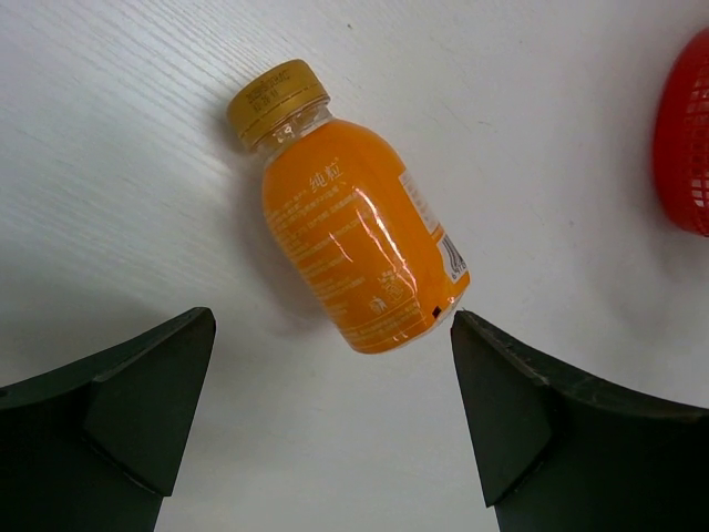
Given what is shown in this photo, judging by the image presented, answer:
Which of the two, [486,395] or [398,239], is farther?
[398,239]

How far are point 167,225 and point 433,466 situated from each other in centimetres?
23.5

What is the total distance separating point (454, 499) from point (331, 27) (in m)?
0.317

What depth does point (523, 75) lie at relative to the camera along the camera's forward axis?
10.28 inches

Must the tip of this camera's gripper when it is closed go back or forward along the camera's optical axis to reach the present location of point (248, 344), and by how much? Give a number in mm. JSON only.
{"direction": "forward", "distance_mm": 66}

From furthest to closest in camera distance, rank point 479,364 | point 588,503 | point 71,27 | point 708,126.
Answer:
point 708,126
point 71,27
point 479,364
point 588,503

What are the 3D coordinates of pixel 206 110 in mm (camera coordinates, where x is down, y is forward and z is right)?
(-68, 183, -59)

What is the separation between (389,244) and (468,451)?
219 millimetres

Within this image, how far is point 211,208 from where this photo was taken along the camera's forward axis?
193 millimetres

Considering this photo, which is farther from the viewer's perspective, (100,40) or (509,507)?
(100,40)

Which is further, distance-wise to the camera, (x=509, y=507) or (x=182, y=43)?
(x=182, y=43)

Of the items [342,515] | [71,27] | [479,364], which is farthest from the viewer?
[342,515]

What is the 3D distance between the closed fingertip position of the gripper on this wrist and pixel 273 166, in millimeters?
62

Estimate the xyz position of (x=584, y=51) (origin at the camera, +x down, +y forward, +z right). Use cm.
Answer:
(-14.3, 28.1, 15.6)

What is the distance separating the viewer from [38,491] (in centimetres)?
6.9

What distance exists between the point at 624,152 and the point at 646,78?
55 mm

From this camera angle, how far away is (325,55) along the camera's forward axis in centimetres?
20.2

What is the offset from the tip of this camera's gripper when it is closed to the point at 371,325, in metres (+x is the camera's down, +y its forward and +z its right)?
(0.005, 0.021, 0.015)

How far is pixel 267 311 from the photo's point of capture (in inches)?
8.51

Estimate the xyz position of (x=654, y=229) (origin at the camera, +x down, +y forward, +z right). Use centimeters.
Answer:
(-3.4, 36.5, 26.1)

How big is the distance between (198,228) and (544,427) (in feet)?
0.522

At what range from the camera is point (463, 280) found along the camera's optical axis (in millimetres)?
183

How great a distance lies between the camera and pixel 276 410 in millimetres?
230

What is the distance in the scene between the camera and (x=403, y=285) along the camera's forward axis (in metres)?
0.164

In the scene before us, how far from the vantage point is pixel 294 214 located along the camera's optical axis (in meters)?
0.161

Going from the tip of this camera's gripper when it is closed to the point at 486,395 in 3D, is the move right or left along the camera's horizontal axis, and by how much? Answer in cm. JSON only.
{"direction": "right", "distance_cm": 4.2}

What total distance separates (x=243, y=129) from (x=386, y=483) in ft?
0.765
